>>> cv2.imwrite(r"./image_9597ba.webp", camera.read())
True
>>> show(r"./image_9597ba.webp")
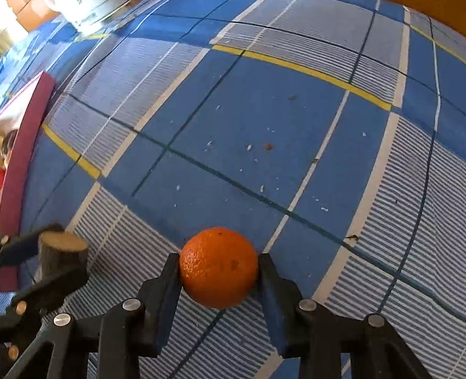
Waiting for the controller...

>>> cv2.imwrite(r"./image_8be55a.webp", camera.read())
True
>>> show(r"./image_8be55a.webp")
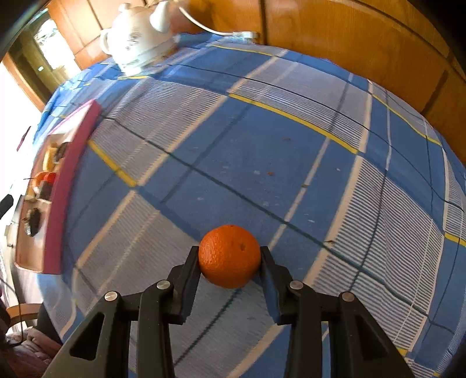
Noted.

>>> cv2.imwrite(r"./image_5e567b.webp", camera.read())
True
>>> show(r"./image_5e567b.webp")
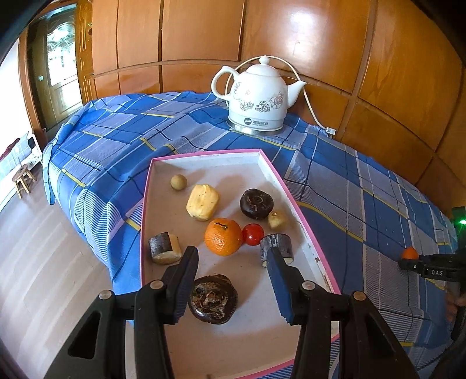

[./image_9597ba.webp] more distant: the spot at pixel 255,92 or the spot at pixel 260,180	the spot at pixel 255,92
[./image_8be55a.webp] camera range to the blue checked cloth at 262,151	16.0 centimetres
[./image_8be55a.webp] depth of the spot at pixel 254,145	16.4 centimetres
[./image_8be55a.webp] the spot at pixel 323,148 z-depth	15.4 centimetres
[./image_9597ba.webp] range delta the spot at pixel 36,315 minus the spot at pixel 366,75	-7.3 centimetres
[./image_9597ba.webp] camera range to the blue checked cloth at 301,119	15.2 centimetres
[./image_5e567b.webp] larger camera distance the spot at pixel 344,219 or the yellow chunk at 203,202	the spot at pixel 344,219
